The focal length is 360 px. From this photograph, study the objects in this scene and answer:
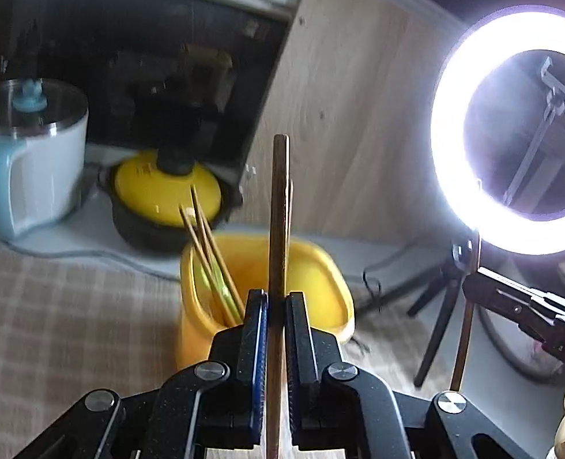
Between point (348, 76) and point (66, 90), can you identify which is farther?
point (348, 76)

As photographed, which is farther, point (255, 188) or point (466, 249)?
point (255, 188)

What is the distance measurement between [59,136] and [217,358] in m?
0.369

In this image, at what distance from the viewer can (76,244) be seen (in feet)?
1.322

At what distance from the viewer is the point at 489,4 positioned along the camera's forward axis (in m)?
0.514

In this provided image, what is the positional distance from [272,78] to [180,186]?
0.641 feet

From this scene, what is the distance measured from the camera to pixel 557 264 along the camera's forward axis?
0.549 metres

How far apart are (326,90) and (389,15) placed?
0.154 meters

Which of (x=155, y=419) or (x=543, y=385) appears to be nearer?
(x=155, y=419)

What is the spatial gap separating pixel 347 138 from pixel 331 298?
30.7 cm

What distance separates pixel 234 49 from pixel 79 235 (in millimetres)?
358

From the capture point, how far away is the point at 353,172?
58.1 cm

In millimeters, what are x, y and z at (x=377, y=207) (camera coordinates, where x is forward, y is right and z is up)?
(641, 175, 40)

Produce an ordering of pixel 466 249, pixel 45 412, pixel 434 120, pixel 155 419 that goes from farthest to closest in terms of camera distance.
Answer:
pixel 466 249, pixel 434 120, pixel 45 412, pixel 155 419

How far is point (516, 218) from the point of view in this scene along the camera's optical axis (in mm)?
320

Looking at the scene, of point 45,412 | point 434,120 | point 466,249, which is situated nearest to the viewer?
point 45,412

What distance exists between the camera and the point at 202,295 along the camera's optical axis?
26.3 centimetres

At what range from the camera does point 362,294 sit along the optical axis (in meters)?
0.552

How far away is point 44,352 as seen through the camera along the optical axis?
28.2 centimetres

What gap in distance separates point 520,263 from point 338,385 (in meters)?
0.633

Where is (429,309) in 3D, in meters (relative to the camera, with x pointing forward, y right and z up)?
(0.581, 0.259, -0.144)

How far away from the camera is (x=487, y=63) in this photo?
0.266 m

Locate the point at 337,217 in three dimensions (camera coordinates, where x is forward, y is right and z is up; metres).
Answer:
(0.627, 0.098, 0.021)
